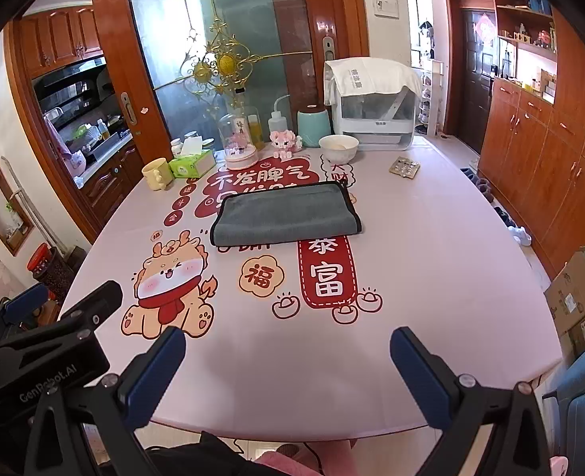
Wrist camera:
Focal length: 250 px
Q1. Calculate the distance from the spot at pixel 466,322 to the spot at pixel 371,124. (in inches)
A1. About 23.3 in apart.

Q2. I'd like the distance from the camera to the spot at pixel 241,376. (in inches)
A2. Roughly 11.9 in from the viewpoint.

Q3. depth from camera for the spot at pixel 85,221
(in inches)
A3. 43.2 in, roughly.

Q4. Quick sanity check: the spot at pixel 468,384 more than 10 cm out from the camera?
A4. Nope

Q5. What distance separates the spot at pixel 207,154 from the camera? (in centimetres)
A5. 74.3 cm or so.

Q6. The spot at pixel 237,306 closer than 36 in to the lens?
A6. Yep

